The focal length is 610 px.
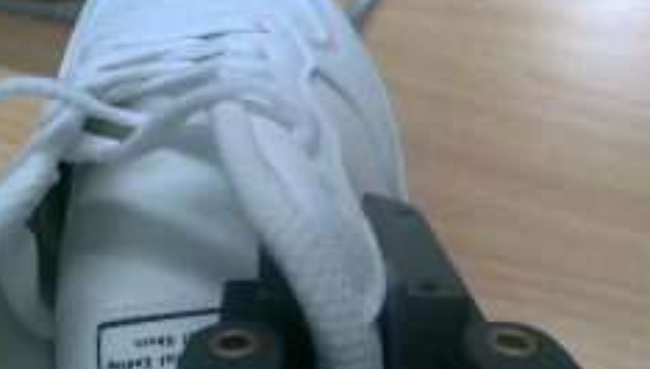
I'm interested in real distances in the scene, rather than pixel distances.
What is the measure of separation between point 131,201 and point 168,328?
0.03 meters

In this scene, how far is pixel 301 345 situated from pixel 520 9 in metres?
0.28

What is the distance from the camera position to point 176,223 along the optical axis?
4.46 inches

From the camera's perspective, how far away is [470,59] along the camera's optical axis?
0.30 m

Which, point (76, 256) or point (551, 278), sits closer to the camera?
point (76, 256)

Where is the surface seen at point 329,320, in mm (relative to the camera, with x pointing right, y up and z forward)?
(0, -17, 77)

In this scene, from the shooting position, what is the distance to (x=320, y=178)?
0.09 metres

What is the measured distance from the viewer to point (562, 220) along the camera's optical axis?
235mm

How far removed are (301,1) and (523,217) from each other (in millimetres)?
125

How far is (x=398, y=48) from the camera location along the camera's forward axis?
0.31m

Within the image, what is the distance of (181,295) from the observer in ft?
0.35

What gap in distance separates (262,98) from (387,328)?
0.158 ft

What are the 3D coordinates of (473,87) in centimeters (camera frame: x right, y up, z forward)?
(6.8, 4.4, 28.5)

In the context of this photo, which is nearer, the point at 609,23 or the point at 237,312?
the point at 237,312

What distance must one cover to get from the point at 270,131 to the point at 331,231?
22 millimetres

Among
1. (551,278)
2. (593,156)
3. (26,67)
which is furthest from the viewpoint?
(26,67)

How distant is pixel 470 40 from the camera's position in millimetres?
306

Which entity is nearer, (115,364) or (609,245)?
(115,364)

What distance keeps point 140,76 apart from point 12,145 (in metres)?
0.20

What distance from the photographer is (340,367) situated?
0.08 m

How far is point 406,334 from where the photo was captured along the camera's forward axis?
7.6cm

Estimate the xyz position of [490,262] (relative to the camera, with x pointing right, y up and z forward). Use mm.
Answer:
(61, -29, 227)

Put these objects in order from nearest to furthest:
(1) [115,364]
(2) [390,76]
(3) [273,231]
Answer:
(3) [273,231], (1) [115,364], (2) [390,76]
